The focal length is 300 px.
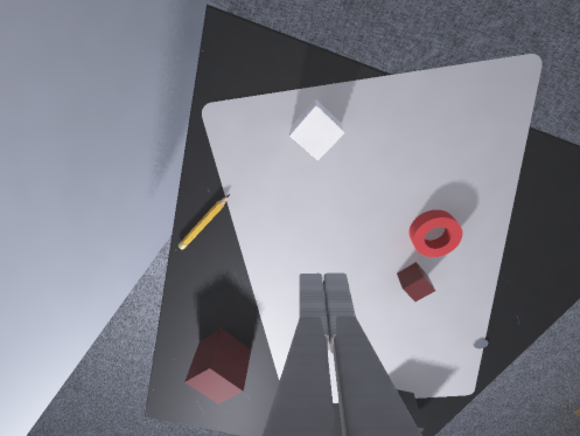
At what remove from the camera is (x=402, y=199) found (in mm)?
361

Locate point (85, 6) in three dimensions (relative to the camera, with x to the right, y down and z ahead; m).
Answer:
(-0.256, -0.267, 0.382)

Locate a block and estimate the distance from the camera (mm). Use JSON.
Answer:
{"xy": [316, 130], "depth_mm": 287}

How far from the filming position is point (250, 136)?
13.13 inches

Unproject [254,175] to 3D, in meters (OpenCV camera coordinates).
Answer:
(-0.040, -0.050, 0.357)

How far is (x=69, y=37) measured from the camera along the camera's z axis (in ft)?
1.22

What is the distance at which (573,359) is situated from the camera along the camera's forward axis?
1695 mm

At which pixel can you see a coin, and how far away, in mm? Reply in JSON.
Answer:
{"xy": [480, 344], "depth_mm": 479}

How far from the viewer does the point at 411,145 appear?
1.074ft

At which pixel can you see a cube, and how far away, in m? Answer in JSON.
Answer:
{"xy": [416, 282], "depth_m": 0.385}

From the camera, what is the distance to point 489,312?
0.45 meters

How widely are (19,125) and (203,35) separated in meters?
0.24

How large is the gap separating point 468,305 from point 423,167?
241 millimetres

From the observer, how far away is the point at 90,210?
1.792 feet

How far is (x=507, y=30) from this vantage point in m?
0.93

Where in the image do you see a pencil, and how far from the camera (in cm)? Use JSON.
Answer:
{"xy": [203, 222], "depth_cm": 38.4}

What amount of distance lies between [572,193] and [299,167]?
32.6 cm

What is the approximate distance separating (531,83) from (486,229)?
173 mm
